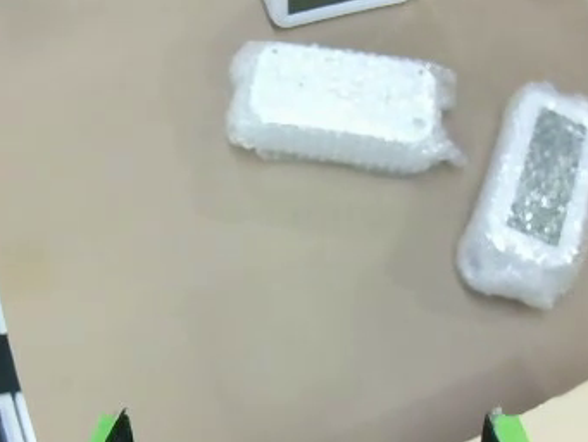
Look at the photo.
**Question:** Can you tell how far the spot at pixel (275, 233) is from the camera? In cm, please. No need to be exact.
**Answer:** 46cm

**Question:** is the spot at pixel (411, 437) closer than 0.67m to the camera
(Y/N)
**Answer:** Y

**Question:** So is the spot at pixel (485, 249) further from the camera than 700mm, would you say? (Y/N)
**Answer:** N

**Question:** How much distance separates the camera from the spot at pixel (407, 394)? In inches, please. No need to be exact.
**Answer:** 17in

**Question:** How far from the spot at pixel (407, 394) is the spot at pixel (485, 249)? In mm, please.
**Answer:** 114mm

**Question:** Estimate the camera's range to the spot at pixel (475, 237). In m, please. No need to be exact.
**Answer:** 0.43m

